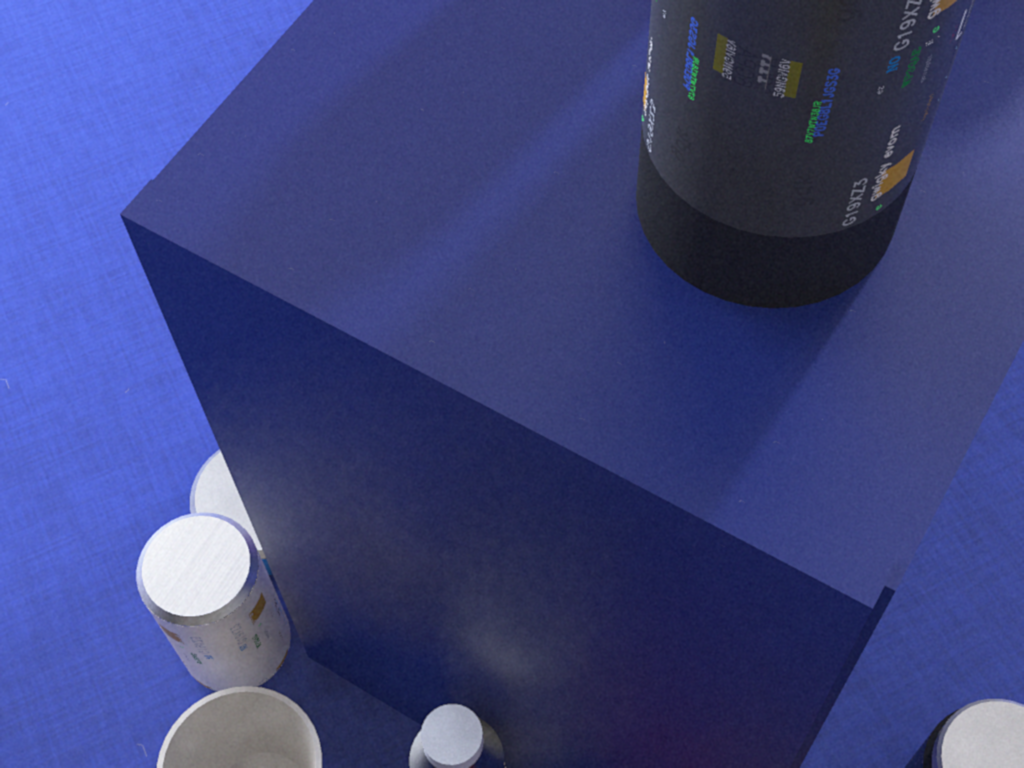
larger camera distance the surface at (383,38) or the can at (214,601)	The can at (214,601)
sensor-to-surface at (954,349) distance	47.2cm
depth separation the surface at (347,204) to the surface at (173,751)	29.7cm
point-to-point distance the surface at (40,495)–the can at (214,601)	22.8cm
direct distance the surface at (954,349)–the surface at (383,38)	23.1cm
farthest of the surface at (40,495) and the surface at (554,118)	The surface at (40,495)
